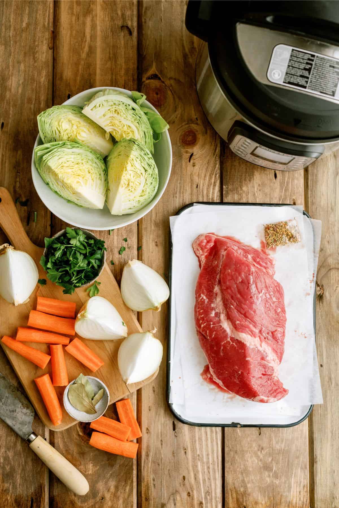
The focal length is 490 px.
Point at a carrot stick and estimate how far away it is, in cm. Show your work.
Location: (50, 398)
Edges: (41, 375), (59, 425)
Size in pixels = sqrt((59 - 41)**2 + (425 - 375)**2) = 53 px
Actual size ~ 7.9 cm
Distance from the camera = focal length * actual size / size in pixels = 490 * 7.9 / 53 = 73.0 cm
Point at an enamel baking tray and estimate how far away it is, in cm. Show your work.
Location: (181, 408)
Edges: (206, 203), (228, 425)
Size in pixels = sqrt((228 - 206)**2 + (425 - 203)**2) = 223 px
Actual size ~ 35.4 cm
Distance from the camera = focal length * actual size / size in pixels = 490 * 35.4 / 223 = 77.8 cm
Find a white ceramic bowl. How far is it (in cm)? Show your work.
Location: (104, 213)
Edges: (57, 216), (167, 132)
Size in pixels = sqrt((167 - 57)**2 + (216 - 132)**2) = 138 px
Actual size ~ 20.6 cm
Distance from the camera = focal length * actual size / size in pixels = 490 * 20.6 / 138 = 73.1 cm
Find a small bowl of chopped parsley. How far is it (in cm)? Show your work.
Location: (74, 259)
Edges: (56, 234), (97, 292)
Size in pixels = sqrt((97 - 56)**2 + (292 - 234)**2) = 71 px
Actual size ~ 10.6 cm
Distance from the camera = focal length * actual size / size in pixels = 490 * 10.6 / 71 = 73.2 cm
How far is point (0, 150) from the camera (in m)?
0.78
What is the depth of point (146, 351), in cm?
73.4
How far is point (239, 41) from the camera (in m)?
0.59
